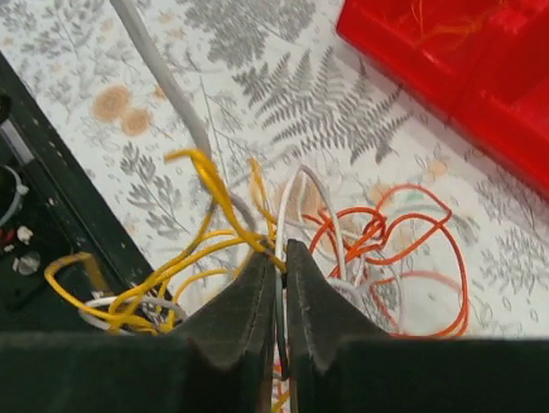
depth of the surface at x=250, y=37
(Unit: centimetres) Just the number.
44.1
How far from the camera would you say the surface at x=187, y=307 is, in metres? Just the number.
0.350
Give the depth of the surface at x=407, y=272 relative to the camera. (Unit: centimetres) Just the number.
31.4
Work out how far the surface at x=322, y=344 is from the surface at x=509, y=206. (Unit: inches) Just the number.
10.9
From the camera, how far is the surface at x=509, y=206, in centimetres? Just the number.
31.2
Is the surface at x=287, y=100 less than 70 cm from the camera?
Yes.
